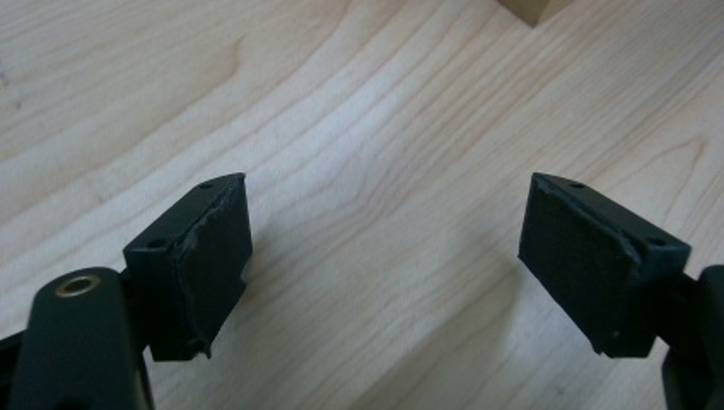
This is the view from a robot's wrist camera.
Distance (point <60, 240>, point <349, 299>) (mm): 81
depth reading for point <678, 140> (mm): 127
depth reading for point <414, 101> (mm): 127
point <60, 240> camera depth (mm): 101
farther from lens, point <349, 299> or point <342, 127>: point <342, 127>
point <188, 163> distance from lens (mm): 113
